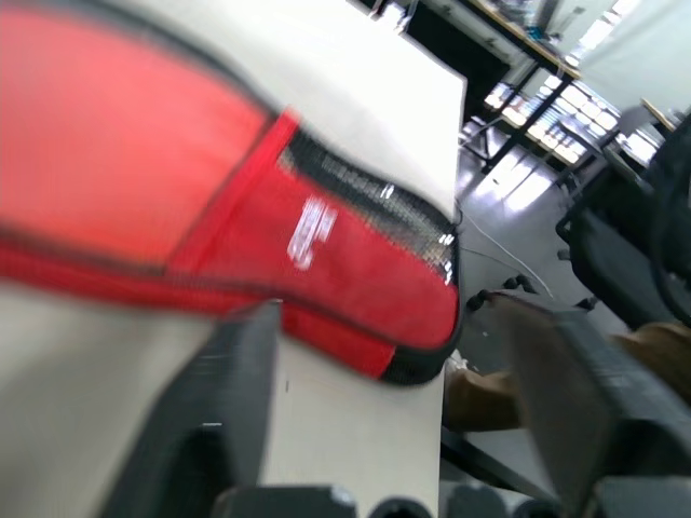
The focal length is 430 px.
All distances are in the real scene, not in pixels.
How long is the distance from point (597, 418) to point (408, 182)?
221mm

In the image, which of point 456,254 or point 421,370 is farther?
point 456,254

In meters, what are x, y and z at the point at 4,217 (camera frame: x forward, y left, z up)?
(0.121, 0.099, 0.013)

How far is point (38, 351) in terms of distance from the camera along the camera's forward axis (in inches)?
4.60

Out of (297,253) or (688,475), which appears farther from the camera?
(297,253)

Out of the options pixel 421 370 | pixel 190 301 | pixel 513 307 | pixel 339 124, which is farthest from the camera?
pixel 339 124

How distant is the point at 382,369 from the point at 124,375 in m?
0.089

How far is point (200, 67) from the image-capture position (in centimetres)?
21.0

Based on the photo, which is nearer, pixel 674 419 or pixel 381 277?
pixel 674 419

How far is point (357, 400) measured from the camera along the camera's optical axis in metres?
0.159

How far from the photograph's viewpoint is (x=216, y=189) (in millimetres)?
167

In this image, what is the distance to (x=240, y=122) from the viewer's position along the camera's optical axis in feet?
0.658

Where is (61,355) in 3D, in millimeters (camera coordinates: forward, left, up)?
(119, 81, -27)

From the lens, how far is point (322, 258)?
0.564 ft

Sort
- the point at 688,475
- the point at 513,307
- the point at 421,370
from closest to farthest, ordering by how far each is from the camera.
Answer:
the point at 688,475 < the point at 513,307 < the point at 421,370

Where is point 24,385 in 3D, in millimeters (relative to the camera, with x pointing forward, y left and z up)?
(111, 86, -33)

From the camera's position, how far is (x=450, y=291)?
20.4cm

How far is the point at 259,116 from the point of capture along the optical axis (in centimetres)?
21.3

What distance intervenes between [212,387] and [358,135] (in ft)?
0.765

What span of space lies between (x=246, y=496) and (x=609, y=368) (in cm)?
5.9

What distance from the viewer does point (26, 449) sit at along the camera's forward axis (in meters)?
0.105

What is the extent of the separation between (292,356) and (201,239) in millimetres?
53
